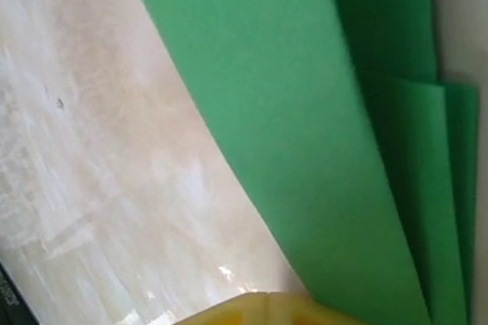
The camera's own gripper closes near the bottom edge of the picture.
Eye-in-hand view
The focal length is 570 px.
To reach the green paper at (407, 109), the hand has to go right.
